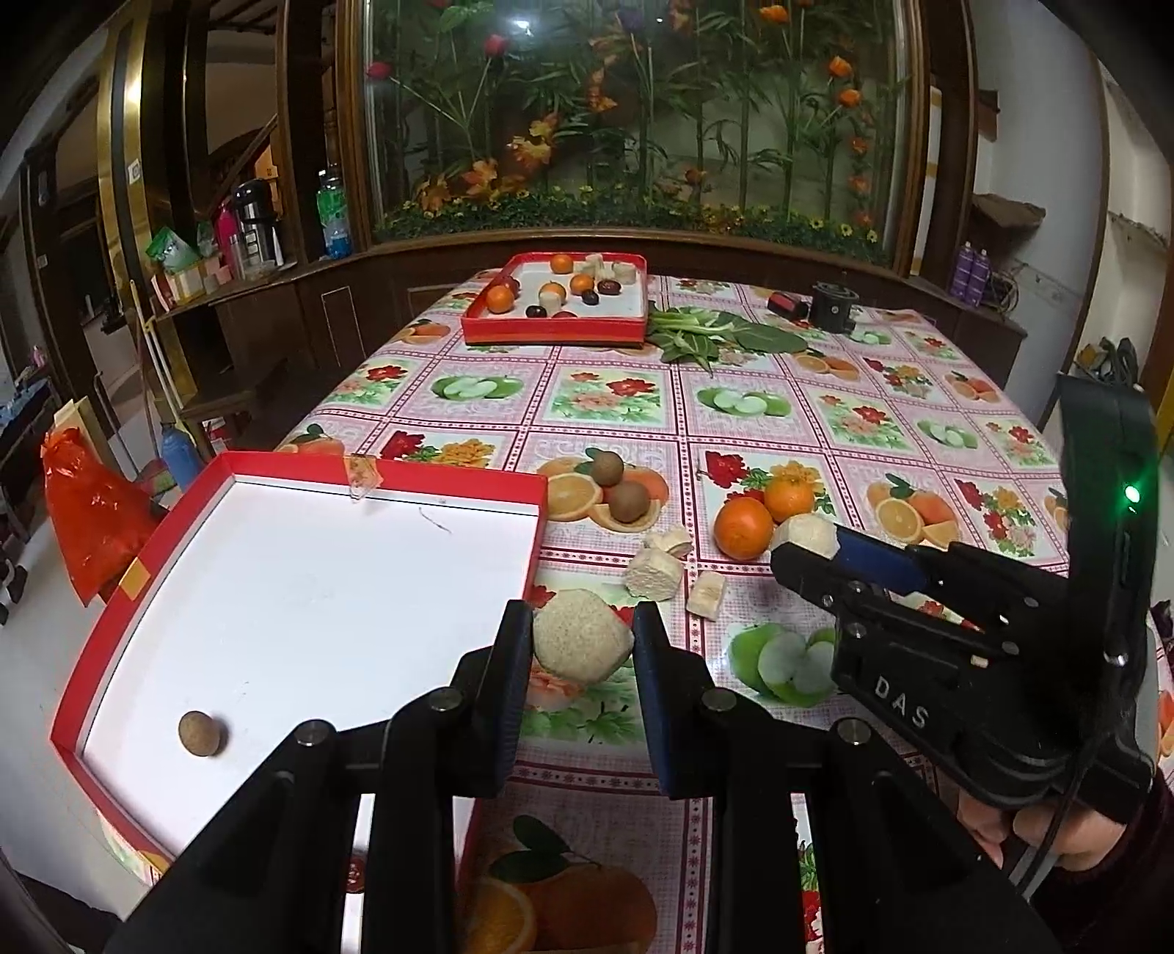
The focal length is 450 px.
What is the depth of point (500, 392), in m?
0.390
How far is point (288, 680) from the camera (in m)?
0.174
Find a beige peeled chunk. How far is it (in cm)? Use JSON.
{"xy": [582, 642], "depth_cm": 11.3}
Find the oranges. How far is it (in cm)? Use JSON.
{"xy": [745, 528], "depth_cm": 23.3}
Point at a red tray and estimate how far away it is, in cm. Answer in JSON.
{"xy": [381, 474], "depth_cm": 26.3}
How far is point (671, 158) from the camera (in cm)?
106.0
